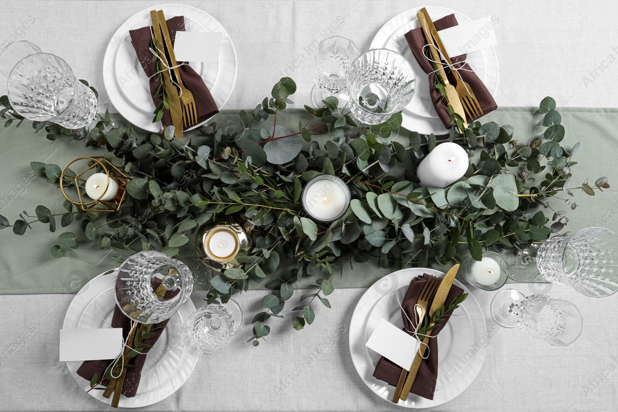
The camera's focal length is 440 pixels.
Does the stacked white plate at pixel (x=421, y=99) lie beyond 120 centimetres of the camera? Yes or no?
No.
Does the gold fork at pixel (x=421, y=314) lie beyond 30 centimetres of the camera? Yes or no?
Yes.
Does the gold knife at pixel (x=425, y=341) lie beyond 120 centimetres of the camera? Yes or no?
No.
Does the brown cloth napkin at pixel (x=428, y=364) lie beyond 50 centimetres of the camera? Yes or no?
Yes.
Does the white dinner plate at pixel (x=157, y=358) lie beyond 30 centimetres of the camera? Yes or no?
Yes.
Does the gold cutlery set at pixel (x=425, y=299) lie beyond 50 centimetres of the camera? Yes or no?
Yes.
In this photo, does pixel (x=125, y=84) lie less than 30 centimetres from the point the shot was taken from? Yes or no?
No.
